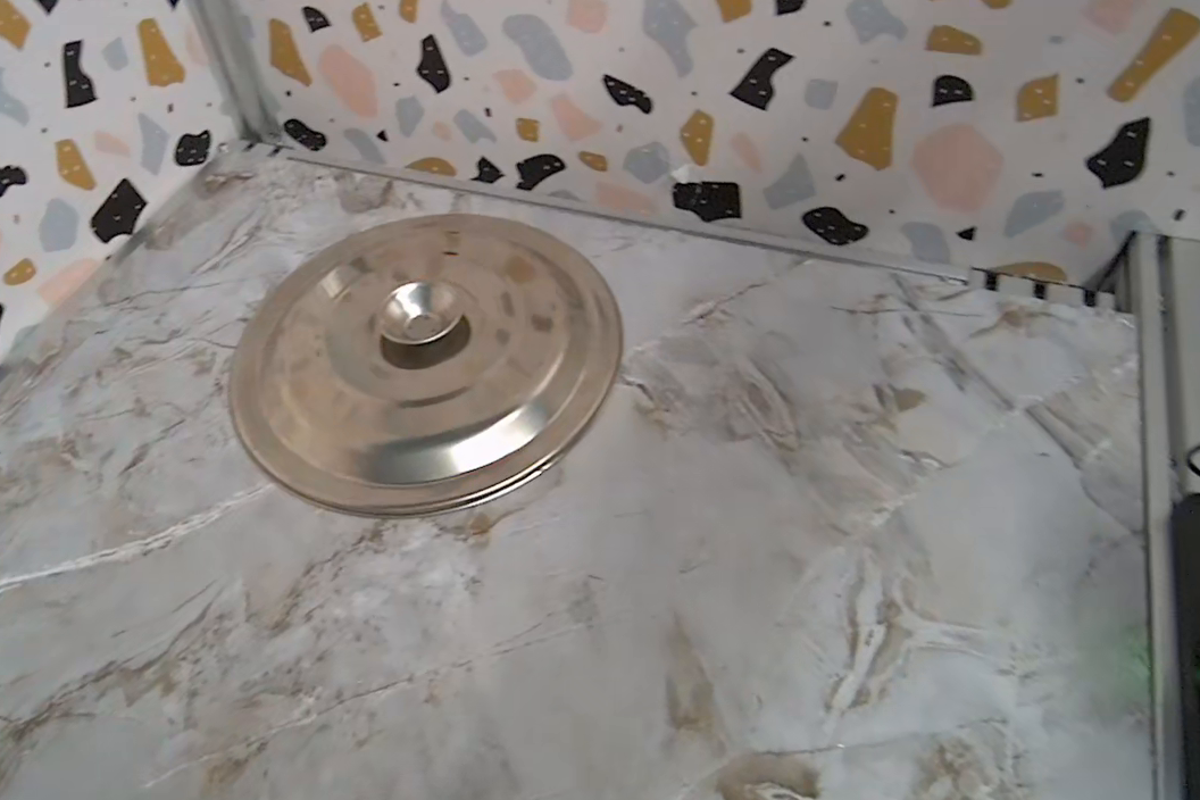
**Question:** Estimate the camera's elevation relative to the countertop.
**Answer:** 356 mm

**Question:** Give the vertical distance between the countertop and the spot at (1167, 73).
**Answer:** 98 mm

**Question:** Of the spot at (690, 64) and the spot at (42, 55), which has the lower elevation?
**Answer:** The spot at (690, 64)

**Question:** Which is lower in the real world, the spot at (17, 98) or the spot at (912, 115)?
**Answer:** The spot at (912, 115)

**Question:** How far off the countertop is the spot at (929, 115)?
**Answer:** 59 mm

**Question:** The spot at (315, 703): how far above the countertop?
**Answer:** 0 mm

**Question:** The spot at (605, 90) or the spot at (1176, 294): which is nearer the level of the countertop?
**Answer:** The spot at (1176, 294)

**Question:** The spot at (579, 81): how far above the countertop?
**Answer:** 54 mm

